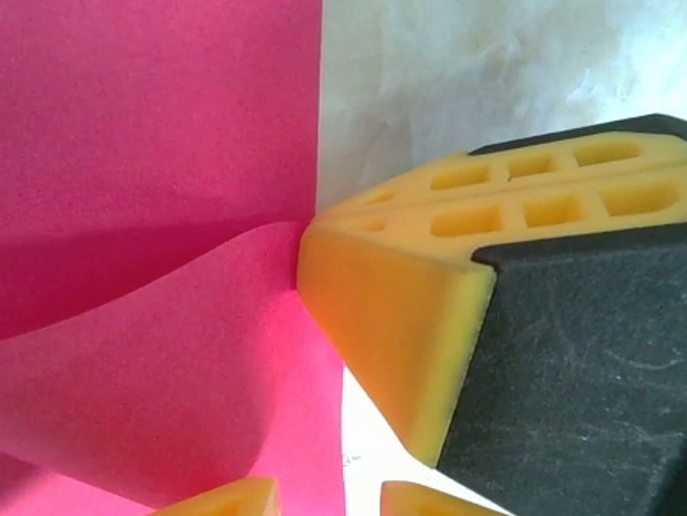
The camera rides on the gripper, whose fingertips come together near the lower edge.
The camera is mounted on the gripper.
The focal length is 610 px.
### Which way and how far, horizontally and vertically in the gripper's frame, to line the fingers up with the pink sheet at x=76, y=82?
3.4 cm left, then 6.1 cm up.

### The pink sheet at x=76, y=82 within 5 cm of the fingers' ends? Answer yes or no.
No.

